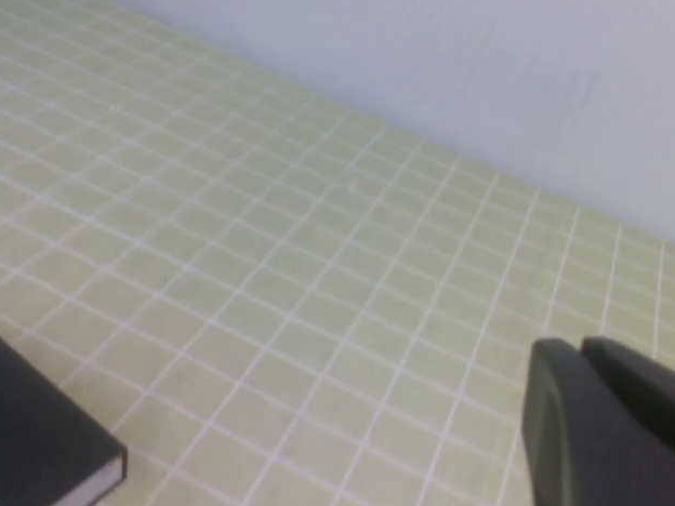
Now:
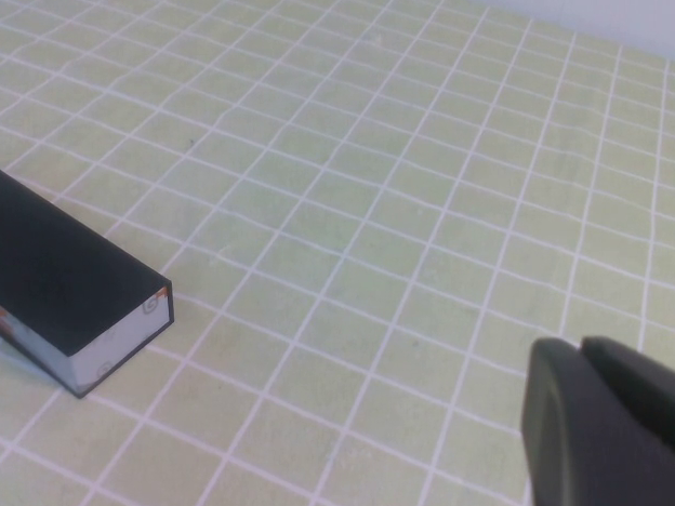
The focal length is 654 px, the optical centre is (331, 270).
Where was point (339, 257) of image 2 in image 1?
[294, 415]
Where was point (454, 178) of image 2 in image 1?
[412, 335]
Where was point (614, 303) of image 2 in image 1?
hidden
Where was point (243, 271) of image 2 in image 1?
[200, 425]
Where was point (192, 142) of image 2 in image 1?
[165, 279]
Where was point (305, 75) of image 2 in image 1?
[282, 214]
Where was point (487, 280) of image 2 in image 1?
[436, 450]
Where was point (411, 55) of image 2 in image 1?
[383, 202]
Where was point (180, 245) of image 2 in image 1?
[140, 393]
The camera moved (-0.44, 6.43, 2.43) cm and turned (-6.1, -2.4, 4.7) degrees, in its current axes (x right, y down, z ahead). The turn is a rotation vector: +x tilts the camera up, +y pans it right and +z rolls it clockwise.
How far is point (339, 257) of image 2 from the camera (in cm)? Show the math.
Same point in image 1: (294, 415)
Lens distortion: small
With the camera's turn undone = (294, 415) rotated by (6.1, 2.4, -4.7) degrees = (331, 345)
Shift in y = 345 - 257 = 88 px
Pixels from centre = 345 - 270 = 75 px
Depth = (focal length · move down - pixels from centre · move ahead) / shift = (654 · 6.43 - 75 · 2.43) / 88 = (4205.22 - 182.25) / 88 = 4022.97 / 88 = 45.7 cm
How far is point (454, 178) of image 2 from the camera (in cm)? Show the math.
Same point in image 1: (412, 335)
Lens distortion: small
With the camera's turn undone = (412, 335) rotated by (6.1, 2.4, -4.7) degrees = (442, 257)
Shift in y = 257 - 178 = 79 px
Pixels from centre = 257 - 270 = -13 px
Depth = (focal length · move down - pixels from centre · move ahead) / shift = (654 · 6.43 - (-13) · 2.43) / 79 = (4205.22 - (-31.59)) / 79 = 4236.81 / 79 = 53.6 cm
